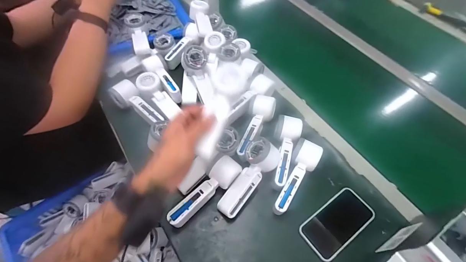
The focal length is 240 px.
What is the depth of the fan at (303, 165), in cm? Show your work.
Edge pixels: (311, 141), (280, 215)
True span ≈ 16.2 cm
Apparent span = √((311 - 280)² + (215 - 141)²) = 80 px
Distance from the camera = focal length × true span / apparent span = 240 × 16.2 / 80 = 48.6 cm
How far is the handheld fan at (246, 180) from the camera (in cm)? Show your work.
Edge pixels: (272, 144), (218, 209)
True span ≈ 16.7 cm
Apparent span = √((272 - 218)² + (209 - 144)²) = 85 px
Distance from the camera = focal length × true span / apparent span = 240 × 16.7 / 85 = 47.2 cm
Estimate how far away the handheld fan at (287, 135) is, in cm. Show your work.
Edge pixels: (291, 116), (275, 189)
True span ≈ 15.8 cm
Apparent span = √((291 - 275)² + (189 - 116)²) = 75 px
Distance from the camera = focal length × true span / apparent span = 240 × 15.8 / 75 = 50.6 cm
